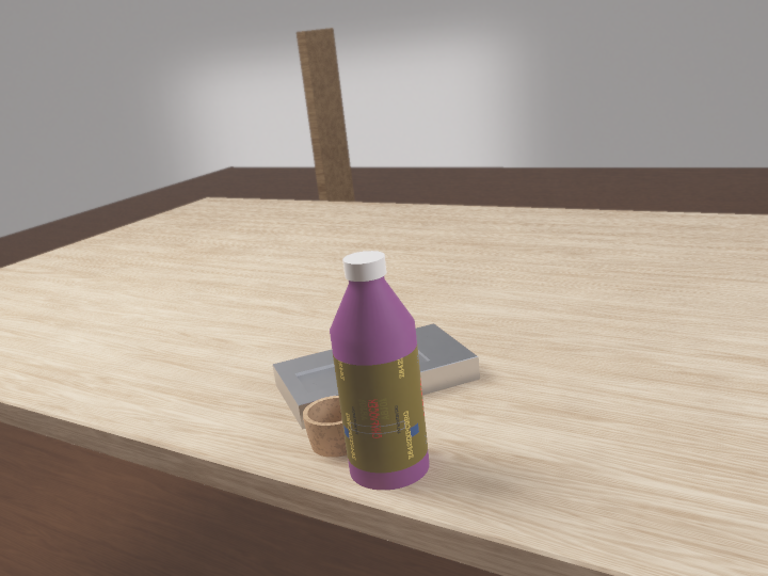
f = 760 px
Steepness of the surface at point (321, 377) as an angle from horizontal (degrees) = 0
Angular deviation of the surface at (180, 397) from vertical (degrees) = 90
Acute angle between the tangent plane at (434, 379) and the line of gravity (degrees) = 0
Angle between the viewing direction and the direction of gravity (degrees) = 71
